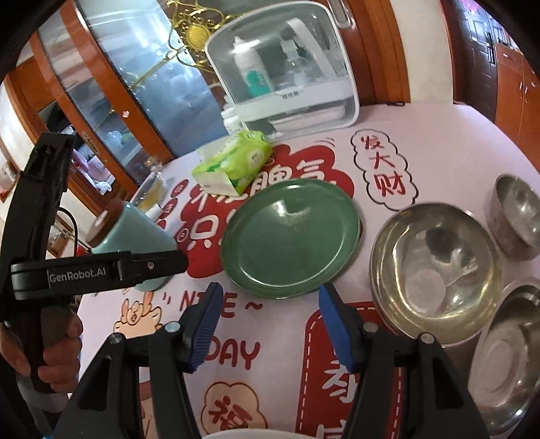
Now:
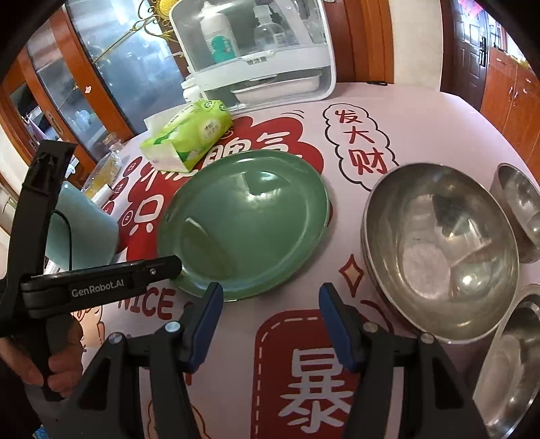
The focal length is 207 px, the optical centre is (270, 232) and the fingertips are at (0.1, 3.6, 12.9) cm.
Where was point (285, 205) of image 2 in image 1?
[324, 227]
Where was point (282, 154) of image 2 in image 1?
[319, 182]
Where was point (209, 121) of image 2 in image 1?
[254, 152]
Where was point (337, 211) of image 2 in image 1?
[365, 227]
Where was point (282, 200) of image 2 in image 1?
[323, 220]
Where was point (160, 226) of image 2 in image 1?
[221, 243]
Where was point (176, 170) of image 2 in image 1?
[226, 193]
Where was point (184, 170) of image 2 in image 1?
[235, 194]
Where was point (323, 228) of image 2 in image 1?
[355, 243]
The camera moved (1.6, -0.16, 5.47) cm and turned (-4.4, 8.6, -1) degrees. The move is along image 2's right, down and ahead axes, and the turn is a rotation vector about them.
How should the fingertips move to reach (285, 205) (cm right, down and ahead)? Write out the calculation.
In image 1: (324, 227)
Lens distortion: small
With the camera's turn undone = (324, 227) rotated by (4.4, -8.6, 1) degrees = (292, 212)
Shift in x = 292 - 285 = 7 px, too small to triangulate
Depth by eye ≈ 19.4 cm
Right of the camera = (x - centre x) * depth / focal length = (285 - 270) * 19.4 / 207 = 1.4 cm
Down from the camera = (y - centre y) * depth / focal length = (205 - 232) * 19.4 / 207 = -2.5 cm
From the fingertips = (right, down, depth) - fingertips = (1.4, -2.5, 19.4) - (0.1, 3.6, 12.9) = (1.3, -6.1, 6.5) cm
Between the fingers? no
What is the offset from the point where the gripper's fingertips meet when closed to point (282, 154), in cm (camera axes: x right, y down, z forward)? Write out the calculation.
In image 1: (319, 182)
Lens distortion: too large to triangulate
Depth by eye ≈ 21.5 cm
Right of the camera ≈ 1.3 cm
Down from the camera ≈ -8.6 cm
From the fingertips = (right, down, depth) - fingertips = (1.3, -8.6, 21.5) - (0.1, 3.6, 12.9) = (1.2, -12.2, 8.6) cm
Between the fingers? no
